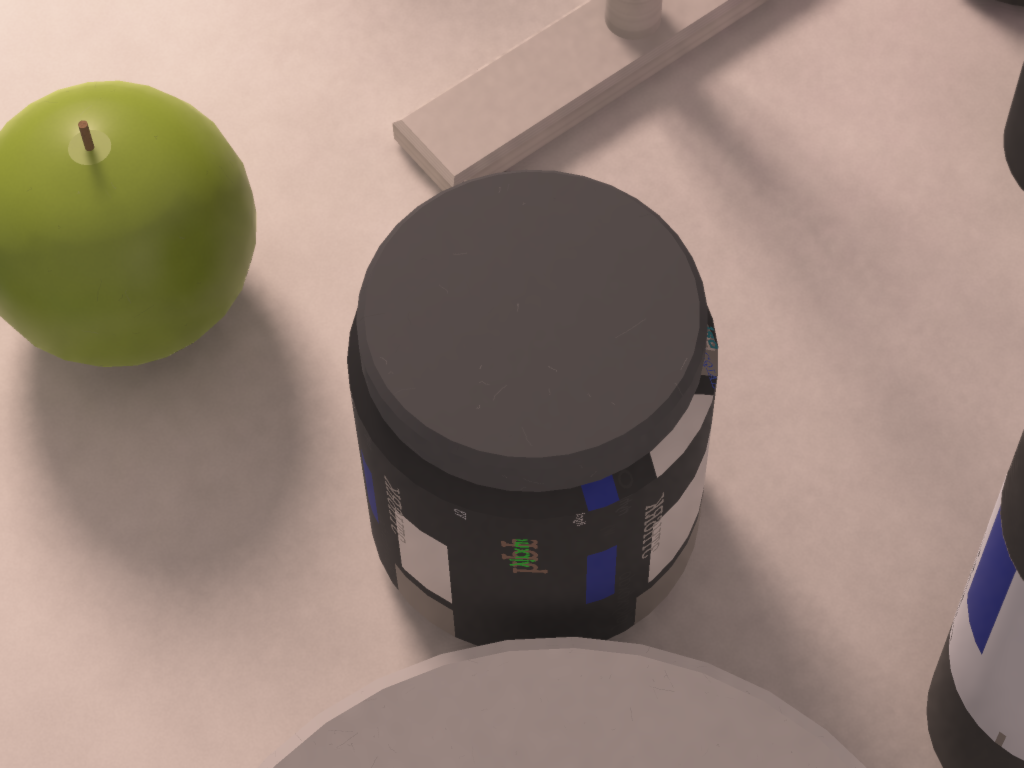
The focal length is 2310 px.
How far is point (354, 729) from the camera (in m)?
0.567
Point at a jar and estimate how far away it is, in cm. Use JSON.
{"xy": [533, 406], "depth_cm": 52.9}
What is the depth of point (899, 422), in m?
0.645
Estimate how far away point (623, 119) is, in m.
0.699
